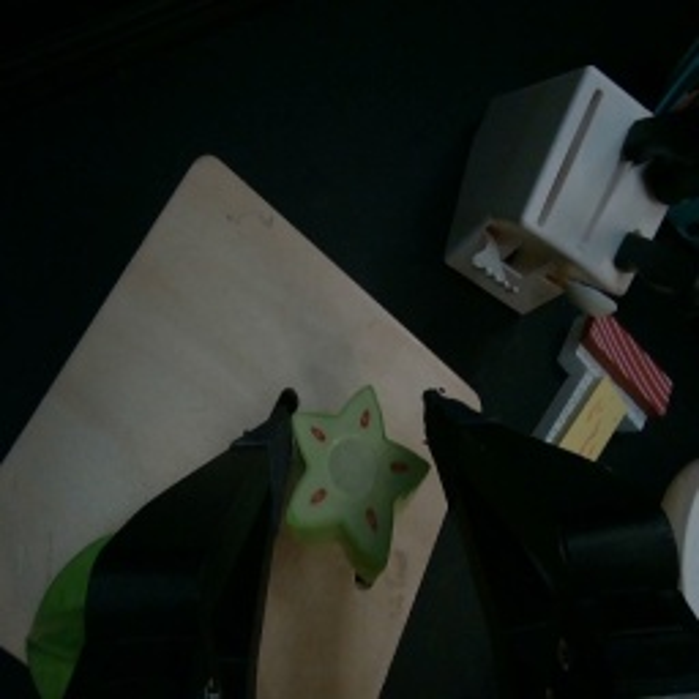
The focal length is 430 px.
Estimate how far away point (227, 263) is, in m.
0.178
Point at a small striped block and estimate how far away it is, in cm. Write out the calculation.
Location: (618, 353)
Edges: (613, 379), (643, 351)
Apparent span = sqrt((643 - 613)**2 + (379 - 351)**2) = 41 px
Actual span ~ 2.9 cm
Depth = focal length * actual span / apparent span = 430 * 2.9 / 41 = 30.4 cm
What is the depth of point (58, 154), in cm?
24.5
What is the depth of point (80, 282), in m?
0.239
